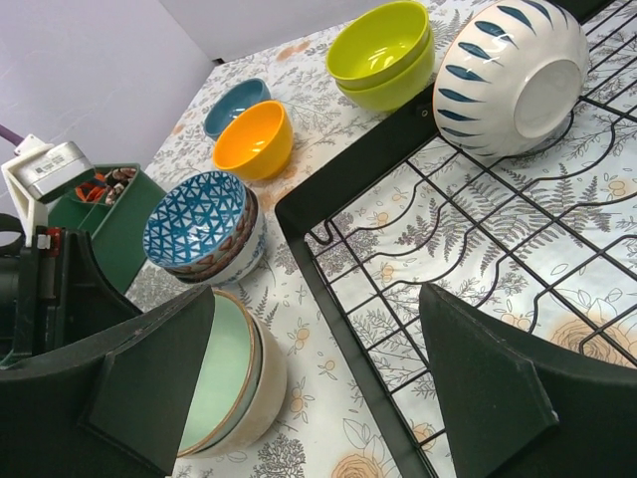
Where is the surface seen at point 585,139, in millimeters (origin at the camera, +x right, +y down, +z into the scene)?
(210, -81, 305)

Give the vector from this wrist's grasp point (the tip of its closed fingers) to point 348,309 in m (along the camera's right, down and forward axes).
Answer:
(0.027, 0.038, 0.189)

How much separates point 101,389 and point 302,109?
1.752ft

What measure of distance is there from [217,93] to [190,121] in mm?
79

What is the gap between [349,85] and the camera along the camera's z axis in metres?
0.398

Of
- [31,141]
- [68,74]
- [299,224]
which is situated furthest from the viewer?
[68,74]

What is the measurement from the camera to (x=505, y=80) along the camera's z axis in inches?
9.78

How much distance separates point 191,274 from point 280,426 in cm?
15.8

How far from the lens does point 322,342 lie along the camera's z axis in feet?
1.099

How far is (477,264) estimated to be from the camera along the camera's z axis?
0.978 feet

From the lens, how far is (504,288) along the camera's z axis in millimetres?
278

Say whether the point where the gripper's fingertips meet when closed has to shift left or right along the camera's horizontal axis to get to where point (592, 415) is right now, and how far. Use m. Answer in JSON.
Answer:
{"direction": "right", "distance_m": 0.041}

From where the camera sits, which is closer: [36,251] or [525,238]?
[36,251]

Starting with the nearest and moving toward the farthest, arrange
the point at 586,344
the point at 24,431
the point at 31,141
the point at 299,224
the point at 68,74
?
the point at 24,431 → the point at 586,344 → the point at 31,141 → the point at 299,224 → the point at 68,74

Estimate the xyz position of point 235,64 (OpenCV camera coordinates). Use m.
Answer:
(-0.171, -0.367, 0.798)

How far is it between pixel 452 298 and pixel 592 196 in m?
0.225

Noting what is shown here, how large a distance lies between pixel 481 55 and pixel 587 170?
4.91 inches

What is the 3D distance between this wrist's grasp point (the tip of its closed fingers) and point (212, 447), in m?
0.176

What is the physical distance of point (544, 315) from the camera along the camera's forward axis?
255 millimetres

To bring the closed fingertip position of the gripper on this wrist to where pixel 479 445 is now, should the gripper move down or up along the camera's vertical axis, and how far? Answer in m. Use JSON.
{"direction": "down", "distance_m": 0.030}

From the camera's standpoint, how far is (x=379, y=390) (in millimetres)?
254

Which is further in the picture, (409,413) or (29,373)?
(409,413)

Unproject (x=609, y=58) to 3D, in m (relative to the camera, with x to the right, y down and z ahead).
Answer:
(0.250, -0.159, 0.333)

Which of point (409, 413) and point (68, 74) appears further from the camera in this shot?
point (68, 74)

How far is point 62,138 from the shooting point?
67.7 centimetres

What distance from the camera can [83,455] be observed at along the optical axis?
0.227ft

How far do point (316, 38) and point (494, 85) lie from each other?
49.6 cm
